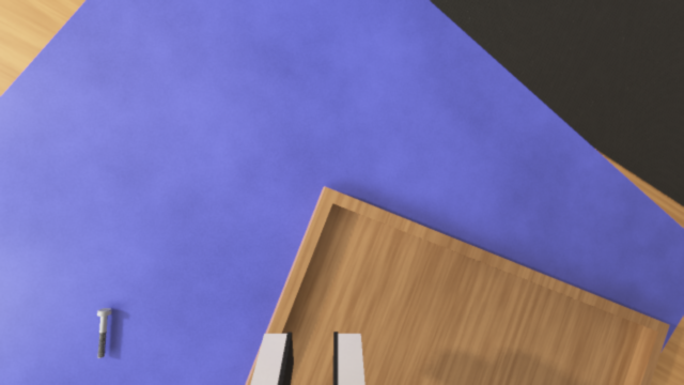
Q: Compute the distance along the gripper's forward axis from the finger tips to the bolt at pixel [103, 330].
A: 2.6 cm along the approach axis.
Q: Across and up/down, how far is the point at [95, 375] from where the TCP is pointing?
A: 11.2 cm left and 4.0 cm down, then it's aligned.
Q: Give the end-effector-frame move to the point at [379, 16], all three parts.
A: 3.4 cm right, 13.0 cm up and 11.0 cm forward to get there.
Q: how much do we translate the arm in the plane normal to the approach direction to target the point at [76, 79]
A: Needs 11.9 cm left and 9.8 cm up to point at the point at [76, 79].
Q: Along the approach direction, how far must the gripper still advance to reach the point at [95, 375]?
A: Approx. 2.0 cm.
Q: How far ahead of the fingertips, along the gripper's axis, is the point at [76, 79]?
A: 7.3 cm along the approach axis.
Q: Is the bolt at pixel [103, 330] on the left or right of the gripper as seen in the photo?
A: Left, I think.
